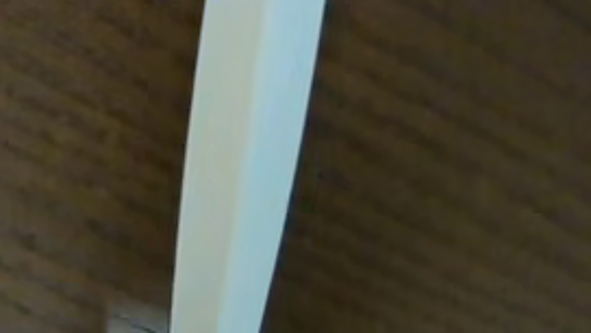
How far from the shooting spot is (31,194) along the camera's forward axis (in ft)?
0.248

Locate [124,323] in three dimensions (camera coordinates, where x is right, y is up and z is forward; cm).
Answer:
(-2.0, -1.9, 8.1)

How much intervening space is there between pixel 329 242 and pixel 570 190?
0.027 meters

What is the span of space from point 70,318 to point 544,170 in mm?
56

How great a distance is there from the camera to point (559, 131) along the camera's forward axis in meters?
0.083

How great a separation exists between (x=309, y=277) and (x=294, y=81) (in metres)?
0.023

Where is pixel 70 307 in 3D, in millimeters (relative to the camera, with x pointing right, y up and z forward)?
(-27, -17, 80)

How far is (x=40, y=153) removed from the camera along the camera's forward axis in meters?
0.074

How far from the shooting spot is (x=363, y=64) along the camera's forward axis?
78 mm

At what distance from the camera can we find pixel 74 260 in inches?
3.08

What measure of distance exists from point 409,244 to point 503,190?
0.038 ft

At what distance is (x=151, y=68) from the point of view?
0.074 meters

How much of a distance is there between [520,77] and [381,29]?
0.052 ft

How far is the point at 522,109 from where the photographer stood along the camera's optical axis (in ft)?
0.268

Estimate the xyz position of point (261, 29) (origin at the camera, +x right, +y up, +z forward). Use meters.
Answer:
(-0.004, 0.014, 0.074)

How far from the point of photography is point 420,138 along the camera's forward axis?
0.081 m

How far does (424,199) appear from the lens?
0.271ft

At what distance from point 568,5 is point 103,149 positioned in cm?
4.9
